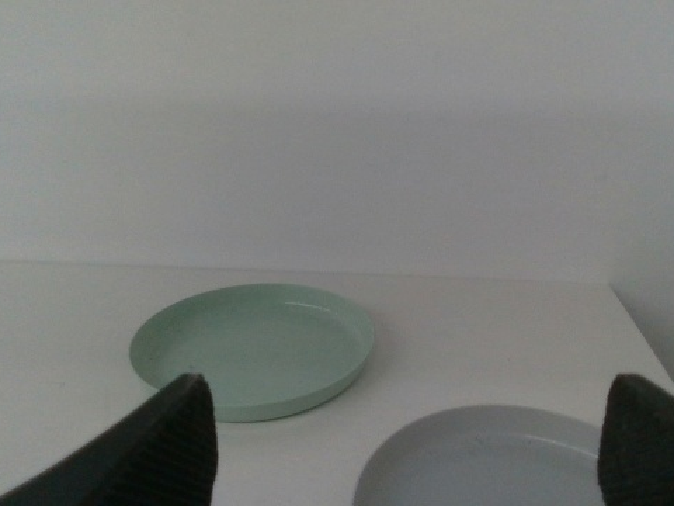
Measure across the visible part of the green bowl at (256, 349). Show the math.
Physical size: about 18.6 cm
Opposite edges: (132, 368), (373, 338)
Apparent size = sqrt((373 - 132)^2 + (368 - 338)^2) = 243 px
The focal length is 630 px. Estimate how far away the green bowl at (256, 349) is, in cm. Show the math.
Distance from the camera = focal length * physical size / apparent size = 630 * 18.6 / 243 = 48.2 cm
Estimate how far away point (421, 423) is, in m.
0.43
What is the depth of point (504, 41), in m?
0.59
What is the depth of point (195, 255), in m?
0.68
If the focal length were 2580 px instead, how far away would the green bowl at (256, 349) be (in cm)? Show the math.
Distance from the camera = focal length * physical size / apparent size = 2580 * 18.6 / 243 = 197.5 cm
